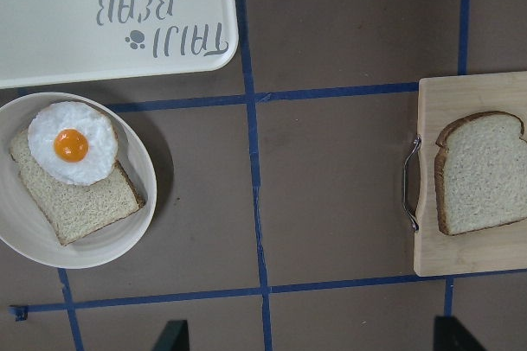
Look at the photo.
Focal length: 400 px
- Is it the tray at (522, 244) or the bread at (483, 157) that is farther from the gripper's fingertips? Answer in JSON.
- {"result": "tray"}
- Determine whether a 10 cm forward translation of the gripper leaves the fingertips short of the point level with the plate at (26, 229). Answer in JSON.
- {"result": true}
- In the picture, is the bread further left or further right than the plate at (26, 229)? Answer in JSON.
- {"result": "right"}
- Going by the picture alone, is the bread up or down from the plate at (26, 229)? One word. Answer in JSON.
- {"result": "up"}
